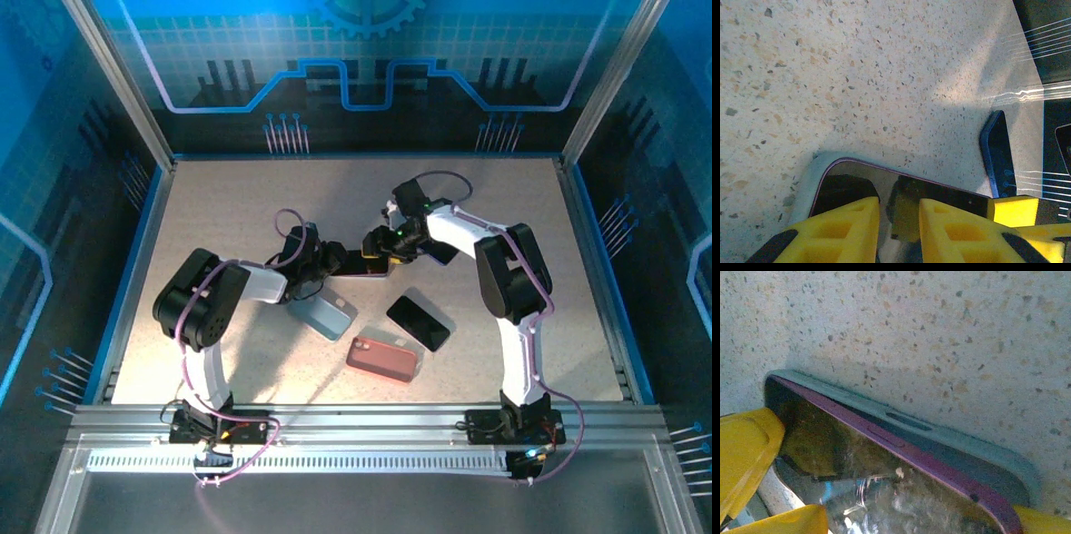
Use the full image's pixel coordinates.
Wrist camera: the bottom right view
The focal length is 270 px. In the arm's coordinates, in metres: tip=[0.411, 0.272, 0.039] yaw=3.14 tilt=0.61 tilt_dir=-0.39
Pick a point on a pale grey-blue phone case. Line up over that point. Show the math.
Pale grey-blue phone case: pixel (968, 450)
Going straight down, the gripper lands at: (919, 510)
Error right in the picture ≈ 0.013 m
Error up in the picture ≈ 0.021 m
Picture right, in the arm's axes = (cos(yaw), sin(yaw)) = (cos(3.14), sin(3.14)) = (-1.000, 0.002)
Picture up, in the arm's axes = (-sin(yaw), cos(yaw)) = (-0.002, -1.000)
Move = error right × picture right + error up × picture up = 0.013 × (-1.000, 0.002) + 0.021 × (-0.002, -1.000) = (-0.013, -0.021) m
Target = tip + move = (0.411, 0.272) + (-0.013, -0.021) = (0.398, 0.251) m
Length of the move = √((-0.013)² + (-0.021)²) = 0.025 m
Already lined up (within 0.02 m)? 0.025 ≥ 0.02, so no
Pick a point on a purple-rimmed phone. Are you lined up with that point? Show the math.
Purple-rimmed phone: pixel (912, 491)
Going straight down, the gripper lands at: (919, 510)
Error right in the picture ≈ -0.003 m
Error up in the picture ≈ 0.007 m
Picture right, in the arm's axes = (cos(yaw), sin(yaw)) = (cos(3.14), sin(3.14)) = (-1.000, 0.002)
Picture up, in the arm's axes = (-sin(yaw), cos(yaw)) = (-0.002, -1.000)
Move = error right × picture right + error up × picture up = -0.003 × (-1.000, 0.002) + 0.007 × (-0.002, -1.000) = (0.003, -0.007) m
Target = tip + move = (0.411, 0.272) + (0.003, -0.007) = (0.414, 0.265) m
Length of the move = √(0.003² + (-0.007)²) = 0.008 m
Lined up (within 0.02 m)? 0.008 < 0.02, so yes
